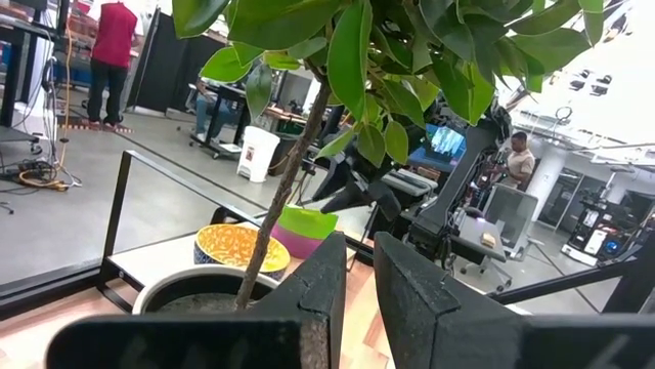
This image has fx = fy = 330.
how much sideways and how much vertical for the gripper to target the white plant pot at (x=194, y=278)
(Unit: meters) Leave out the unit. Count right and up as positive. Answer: (-0.127, -0.113)
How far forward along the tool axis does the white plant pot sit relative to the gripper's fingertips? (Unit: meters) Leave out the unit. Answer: 0.142
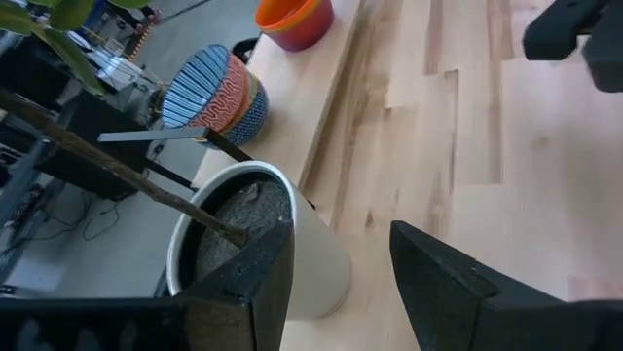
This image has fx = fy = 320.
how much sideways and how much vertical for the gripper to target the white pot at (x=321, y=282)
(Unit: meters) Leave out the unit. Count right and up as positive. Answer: (-0.004, -0.124)
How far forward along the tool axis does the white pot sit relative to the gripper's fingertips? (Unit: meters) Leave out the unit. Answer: 0.133
